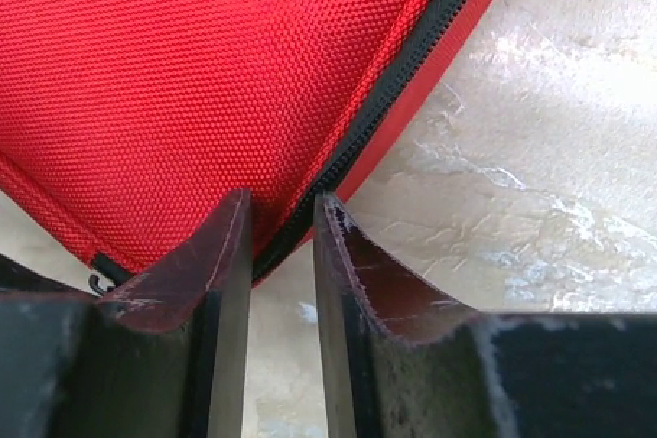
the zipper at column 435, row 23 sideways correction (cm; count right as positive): 3.5
